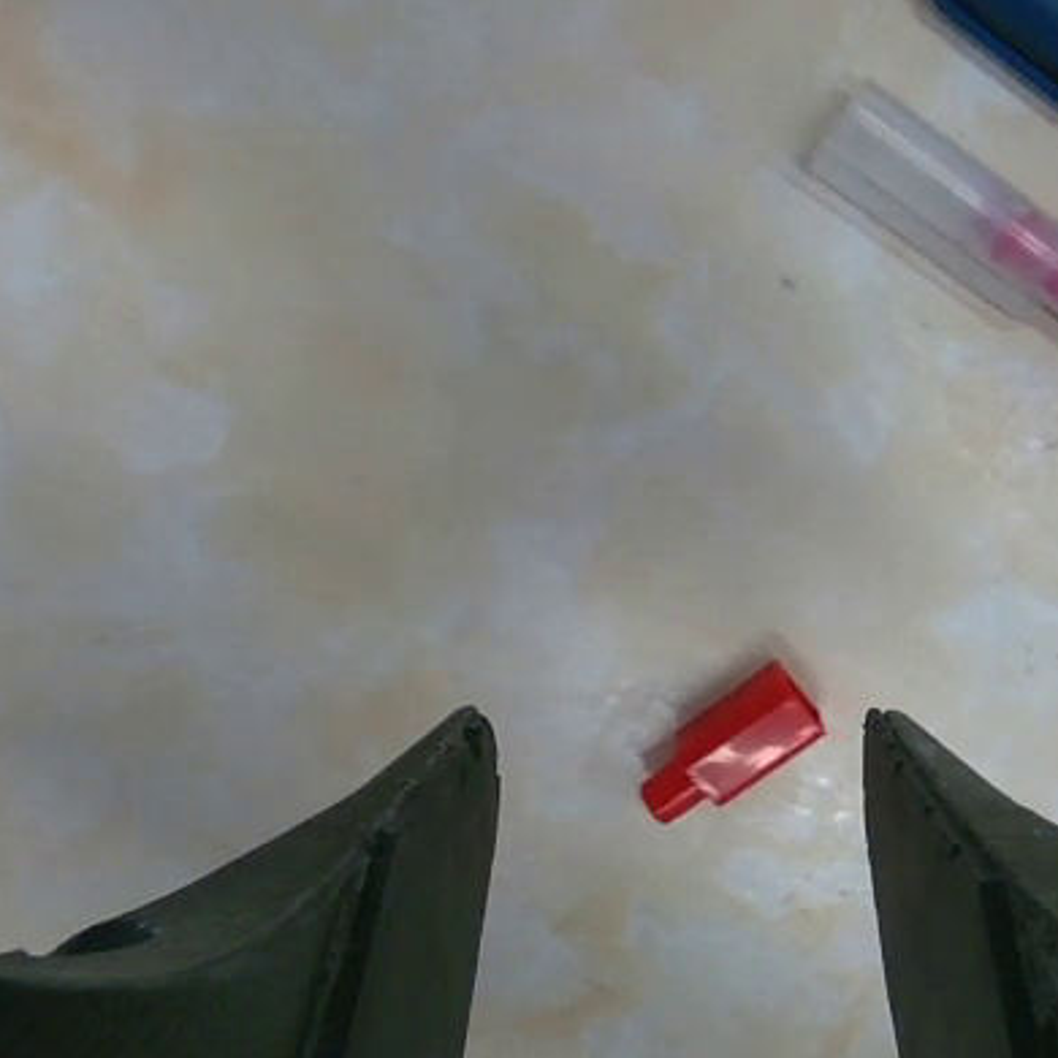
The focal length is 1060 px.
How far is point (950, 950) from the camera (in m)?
0.10
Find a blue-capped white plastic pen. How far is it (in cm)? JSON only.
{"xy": [1034, 9], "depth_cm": 14.6}
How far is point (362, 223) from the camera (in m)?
0.17
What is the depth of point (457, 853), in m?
0.12
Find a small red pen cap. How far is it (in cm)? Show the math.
Pixel: (763, 725)
Edges: (649, 804), (804, 694)
Size in the image = sqrt((804 - 649)**2 + (804 - 694)**2) = 190 px
Real size ~ 3.4 cm
Distance from the camera = focal length * real size / size in the image = 1060 * 3.4 / 190 = 19.0 cm
